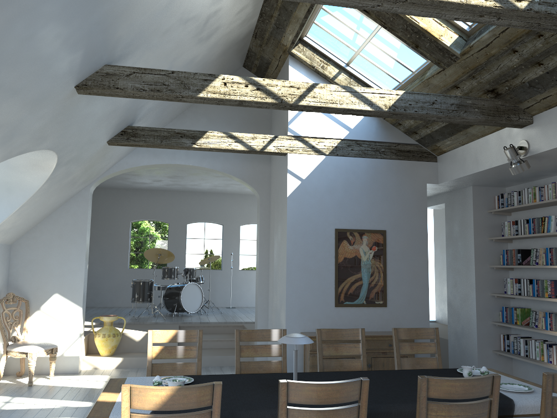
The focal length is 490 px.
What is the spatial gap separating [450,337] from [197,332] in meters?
4.79

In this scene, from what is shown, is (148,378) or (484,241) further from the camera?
(484,241)

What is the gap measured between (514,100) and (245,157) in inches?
160

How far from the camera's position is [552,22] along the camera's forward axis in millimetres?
3061

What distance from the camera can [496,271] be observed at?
7.09 m

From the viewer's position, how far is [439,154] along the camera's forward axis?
23.1ft

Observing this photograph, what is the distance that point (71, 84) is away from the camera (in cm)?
423

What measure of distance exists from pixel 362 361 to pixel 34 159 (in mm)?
4128

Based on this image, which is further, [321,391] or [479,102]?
[479,102]

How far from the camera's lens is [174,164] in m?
7.64

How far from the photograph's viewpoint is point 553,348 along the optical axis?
19.6 feet

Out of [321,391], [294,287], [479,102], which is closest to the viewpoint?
[321,391]

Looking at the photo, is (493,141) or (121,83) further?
(493,141)

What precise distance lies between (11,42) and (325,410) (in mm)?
2925

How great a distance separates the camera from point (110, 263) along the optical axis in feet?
39.9

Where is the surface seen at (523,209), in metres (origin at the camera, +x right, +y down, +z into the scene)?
(3.34, 0.00, 6.71)

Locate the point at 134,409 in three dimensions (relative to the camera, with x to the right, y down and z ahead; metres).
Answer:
(-0.82, 1.14, 2.79)

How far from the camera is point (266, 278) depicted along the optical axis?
25.3 ft

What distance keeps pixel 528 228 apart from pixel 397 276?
1.81 metres

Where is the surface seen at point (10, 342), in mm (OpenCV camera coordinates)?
(-3759, 1879, 6889)

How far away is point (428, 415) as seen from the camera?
2.58 meters

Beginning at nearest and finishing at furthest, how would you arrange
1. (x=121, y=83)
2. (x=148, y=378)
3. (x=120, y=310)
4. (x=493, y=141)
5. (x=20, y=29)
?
(x=20, y=29)
(x=148, y=378)
(x=121, y=83)
(x=493, y=141)
(x=120, y=310)

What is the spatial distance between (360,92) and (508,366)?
15.3 ft
